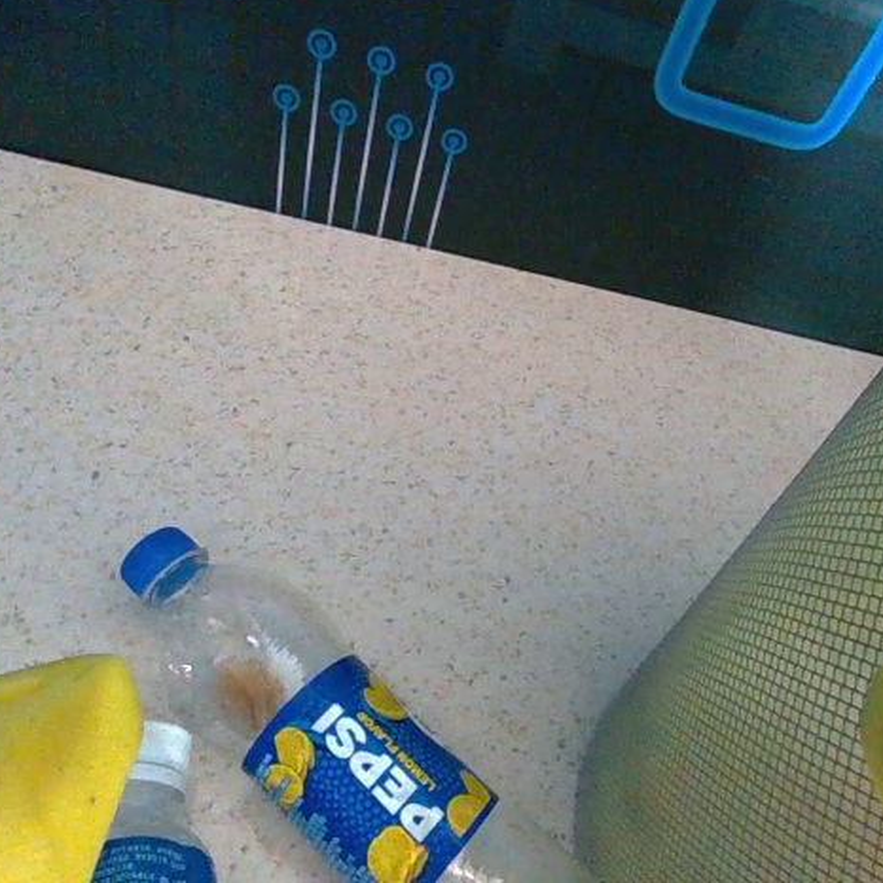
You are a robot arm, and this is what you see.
What forward advance puts the fingertips level with the blue label seen at (372, 789)? Report lengths in cm. Say it as you would aloud. Ten centimetres.
Does the blue label seen at (372, 789) sit on the left-hand side of the gripper in this picture? Write 1 for yes and 0 for no. 1
Looking at the gripper, is the blue-labelled bottle seen at (150, 844) off to its left or its right? Left.
Tell me the gap between the fingertips and the blue-capped Pepsi bottle seen at (268, 684). Report lengths in cm. Say it as you would aloud. Twenty centimetres.
Tell me the distance from the viewpoint to the blue-labelled bottle seen at (150, 844). Report lengths in cm. Say it as you would aloud. Twenty-two centimetres.
